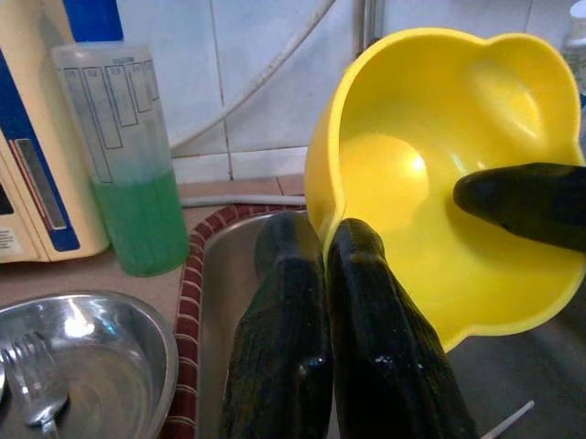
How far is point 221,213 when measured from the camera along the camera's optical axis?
15.48 inches

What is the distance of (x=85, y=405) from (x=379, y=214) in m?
0.185

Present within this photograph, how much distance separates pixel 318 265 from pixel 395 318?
0.064ft

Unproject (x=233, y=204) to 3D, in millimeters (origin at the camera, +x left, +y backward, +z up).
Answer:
(70, -409, 17)

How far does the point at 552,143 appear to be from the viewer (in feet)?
0.518

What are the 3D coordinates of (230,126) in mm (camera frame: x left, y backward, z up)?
(77, -434, 109)

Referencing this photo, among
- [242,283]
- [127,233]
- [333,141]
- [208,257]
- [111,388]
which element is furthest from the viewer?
[242,283]

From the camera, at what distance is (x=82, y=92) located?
22.9cm

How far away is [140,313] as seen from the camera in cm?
22.3

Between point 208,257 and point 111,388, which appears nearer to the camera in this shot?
point 111,388

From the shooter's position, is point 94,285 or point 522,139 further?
point 94,285

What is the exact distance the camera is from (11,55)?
0.714 feet

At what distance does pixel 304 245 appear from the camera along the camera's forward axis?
0.083 meters

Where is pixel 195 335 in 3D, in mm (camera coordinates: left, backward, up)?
(69, -253, -80)

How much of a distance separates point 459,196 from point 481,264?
0.106ft

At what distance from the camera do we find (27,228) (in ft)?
0.872

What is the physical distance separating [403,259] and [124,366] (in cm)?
16.6

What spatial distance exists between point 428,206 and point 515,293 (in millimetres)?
53

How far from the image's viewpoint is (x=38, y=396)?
0.652 ft

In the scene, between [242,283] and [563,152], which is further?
[242,283]

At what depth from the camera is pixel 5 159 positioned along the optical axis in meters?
0.242

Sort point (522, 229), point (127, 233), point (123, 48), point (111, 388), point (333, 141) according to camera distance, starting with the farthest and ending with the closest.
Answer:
point (127, 233)
point (123, 48)
point (111, 388)
point (522, 229)
point (333, 141)
